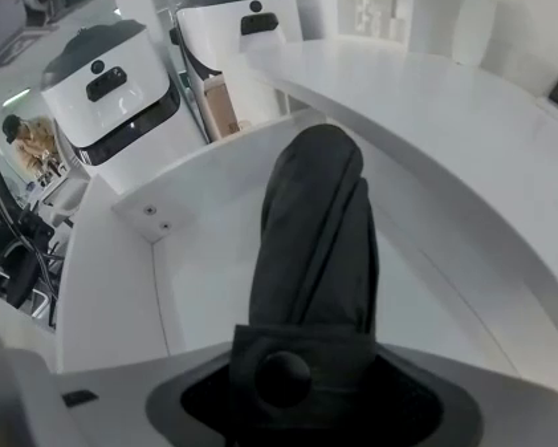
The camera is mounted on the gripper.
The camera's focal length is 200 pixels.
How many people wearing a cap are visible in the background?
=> There is one person wearing a cap visible in the background.
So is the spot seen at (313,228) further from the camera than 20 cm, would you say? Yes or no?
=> no
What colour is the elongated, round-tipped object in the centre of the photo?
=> Black
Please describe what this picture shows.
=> The picture shows an elongated black object with a rounded tip above a white, open compartment with raised sides, with white equipment and a person in a cap in the background.
